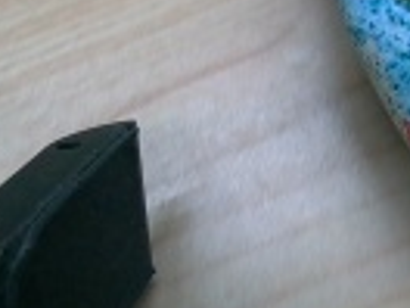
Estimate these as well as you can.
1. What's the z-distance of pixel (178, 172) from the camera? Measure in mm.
111 mm.
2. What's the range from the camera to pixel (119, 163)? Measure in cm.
8.6 cm.
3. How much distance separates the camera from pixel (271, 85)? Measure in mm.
114 mm.
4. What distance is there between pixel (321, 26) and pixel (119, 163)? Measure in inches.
2.0 in.
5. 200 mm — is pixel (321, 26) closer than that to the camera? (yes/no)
Yes.
